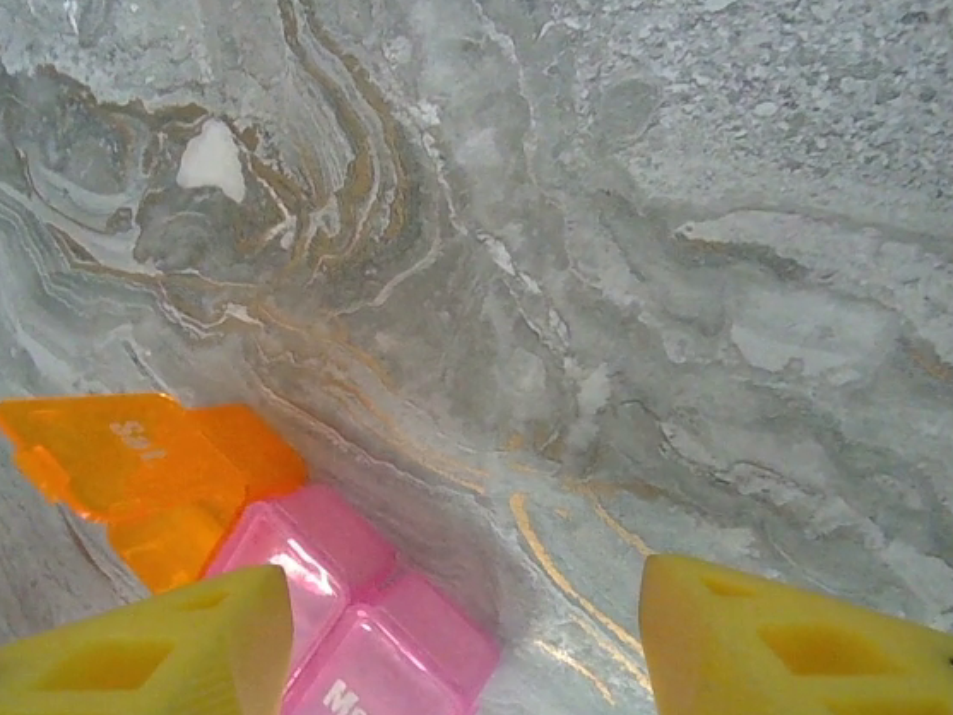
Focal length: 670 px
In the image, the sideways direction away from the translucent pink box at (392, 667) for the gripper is right.
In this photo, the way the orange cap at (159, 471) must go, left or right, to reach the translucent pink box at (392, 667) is right.
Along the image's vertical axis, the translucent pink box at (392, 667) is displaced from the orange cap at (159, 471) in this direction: down.
